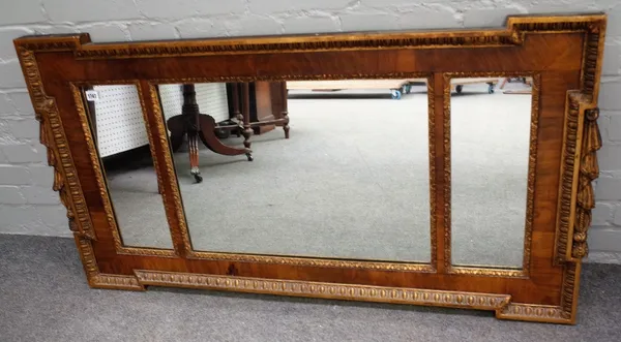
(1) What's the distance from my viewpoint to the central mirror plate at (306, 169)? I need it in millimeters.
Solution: Around 2111 mm.
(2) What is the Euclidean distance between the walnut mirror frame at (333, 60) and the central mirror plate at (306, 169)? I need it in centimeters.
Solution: Around 39.4 cm.
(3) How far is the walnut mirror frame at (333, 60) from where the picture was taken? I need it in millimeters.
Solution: Around 1837 mm.
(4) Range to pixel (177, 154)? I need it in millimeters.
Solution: Around 2085 mm.
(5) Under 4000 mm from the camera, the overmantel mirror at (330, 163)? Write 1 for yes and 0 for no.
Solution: 1
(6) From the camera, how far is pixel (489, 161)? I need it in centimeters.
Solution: Around 191.7 cm.
